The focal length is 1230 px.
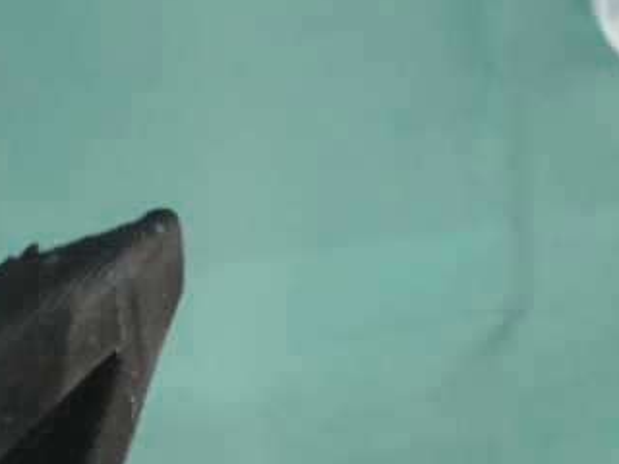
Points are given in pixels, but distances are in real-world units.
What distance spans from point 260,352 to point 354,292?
0.04m

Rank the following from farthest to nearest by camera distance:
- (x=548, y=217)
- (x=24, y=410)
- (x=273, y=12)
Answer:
1. (x=548, y=217)
2. (x=273, y=12)
3. (x=24, y=410)

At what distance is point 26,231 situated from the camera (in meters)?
0.41

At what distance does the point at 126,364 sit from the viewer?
149 millimetres

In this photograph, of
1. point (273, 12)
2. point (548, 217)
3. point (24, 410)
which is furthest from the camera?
point (548, 217)

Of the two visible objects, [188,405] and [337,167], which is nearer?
[337,167]

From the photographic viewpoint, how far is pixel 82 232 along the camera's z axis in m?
0.41

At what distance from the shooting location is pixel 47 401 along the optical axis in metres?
0.12

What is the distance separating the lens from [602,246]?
423 millimetres

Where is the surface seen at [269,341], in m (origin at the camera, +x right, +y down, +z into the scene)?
(-0.014, 0.038, 0.436)

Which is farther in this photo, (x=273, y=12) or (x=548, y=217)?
(x=548, y=217)

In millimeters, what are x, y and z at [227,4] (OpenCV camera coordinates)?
(-25, -68, 371)

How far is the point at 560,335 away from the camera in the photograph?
0.44 meters

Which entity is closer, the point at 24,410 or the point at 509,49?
the point at 24,410

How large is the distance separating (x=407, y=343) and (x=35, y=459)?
309 mm

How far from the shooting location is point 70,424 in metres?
0.14

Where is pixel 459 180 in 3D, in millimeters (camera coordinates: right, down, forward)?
(50, -17, 406)

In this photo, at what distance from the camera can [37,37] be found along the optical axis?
37.4cm

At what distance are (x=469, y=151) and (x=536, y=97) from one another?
1.12 inches

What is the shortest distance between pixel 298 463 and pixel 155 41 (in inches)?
6.90

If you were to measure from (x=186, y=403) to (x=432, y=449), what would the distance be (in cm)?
9.4

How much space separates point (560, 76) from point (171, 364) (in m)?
0.17

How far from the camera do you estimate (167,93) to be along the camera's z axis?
38.6cm
